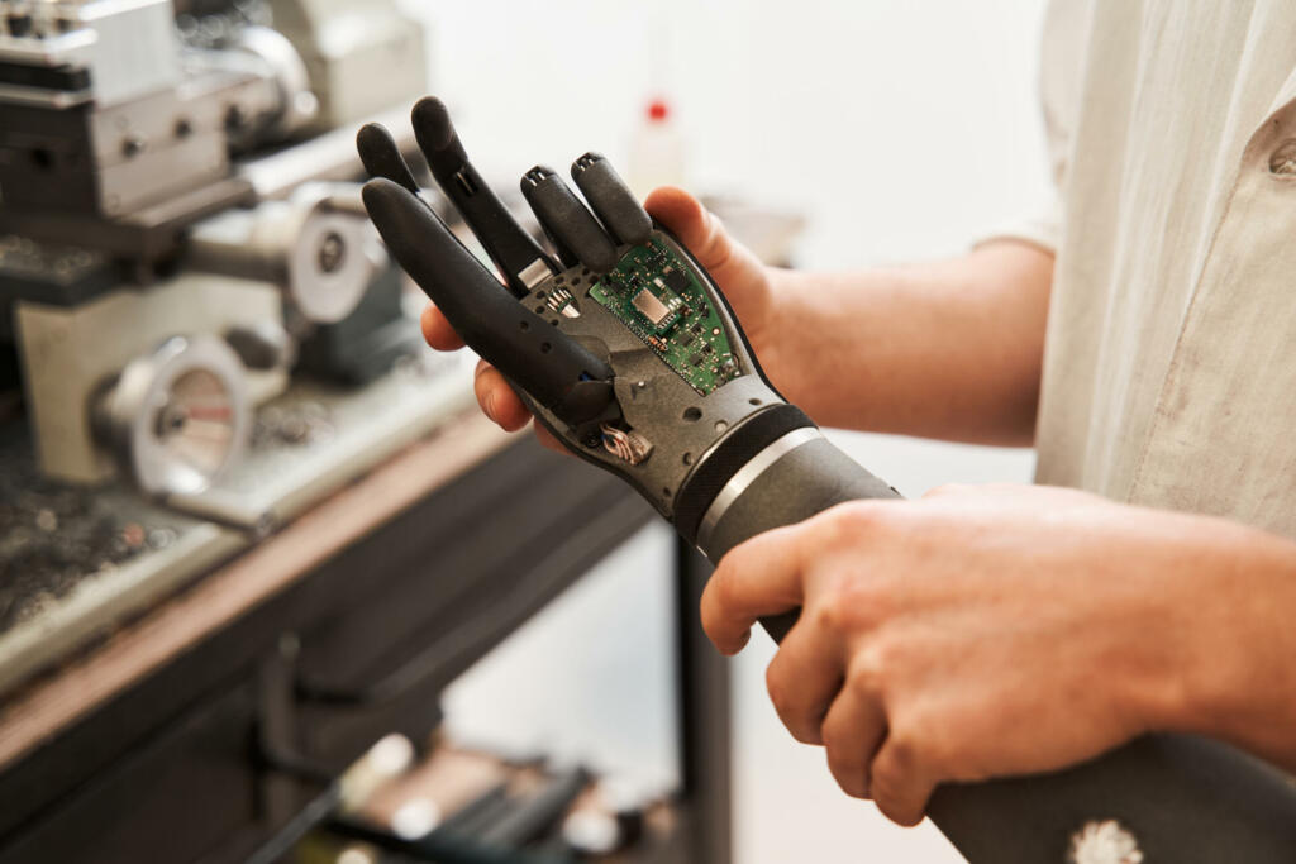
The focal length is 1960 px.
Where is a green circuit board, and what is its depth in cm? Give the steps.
Pixel: (670, 315)
Edge pixels: (622, 258), (725, 381)
Size in the image = sqrt((725 - 622)^2 + (381 - 258)^2) = 160 px
Actual size ≈ 6.6 cm
Distance from the camera = focal length * actual size / size in the image = 1960 * 6.6 / 160 = 80.8 cm
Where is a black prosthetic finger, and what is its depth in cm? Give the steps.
Pixel: (489, 309)
Edge pixels: (365, 190), (598, 415)
Size in the image = sqrt((598 - 365)^2 + (415 - 190)^2) = 324 px
Actual size ≈ 12.6 cm
Distance from the camera = focal length * actual size / size in the image = 1960 * 12.6 / 324 = 76.2 cm
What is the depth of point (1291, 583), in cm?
65.9
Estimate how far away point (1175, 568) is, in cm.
66.4
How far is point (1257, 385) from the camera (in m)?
0.802
